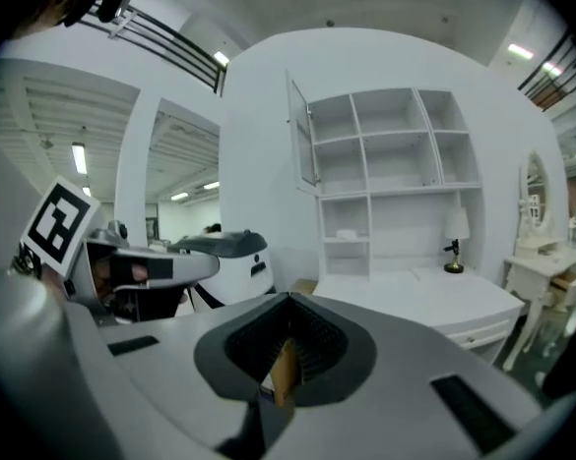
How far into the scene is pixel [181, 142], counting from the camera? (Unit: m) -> 2.09 m.
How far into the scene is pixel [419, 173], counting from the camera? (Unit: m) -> 0.79 m.
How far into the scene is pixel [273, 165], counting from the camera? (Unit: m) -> 1.30 m.
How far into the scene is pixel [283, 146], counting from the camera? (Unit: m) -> 1.25 m.
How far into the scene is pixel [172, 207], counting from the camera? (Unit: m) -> 5.12 m.
